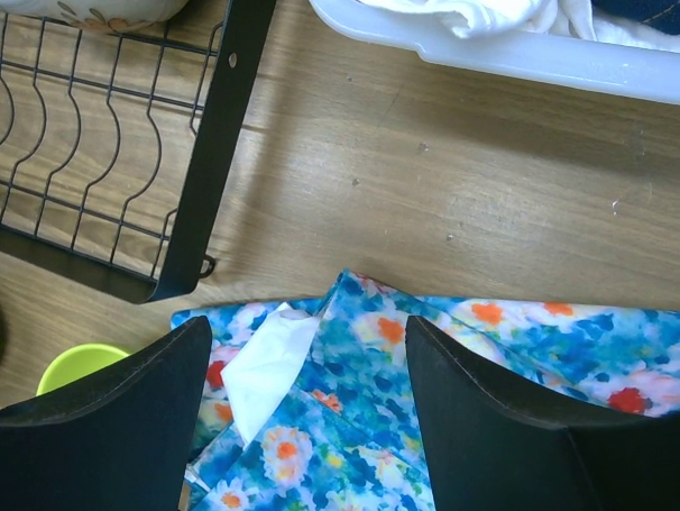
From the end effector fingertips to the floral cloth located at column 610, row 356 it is 7.9 inches.
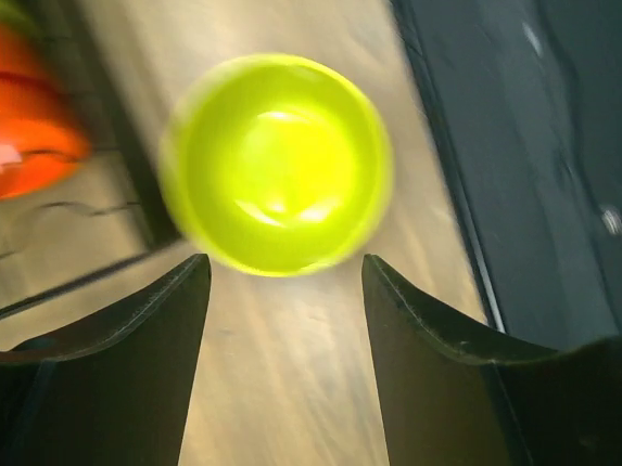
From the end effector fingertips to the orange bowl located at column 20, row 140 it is 7.5 inches.
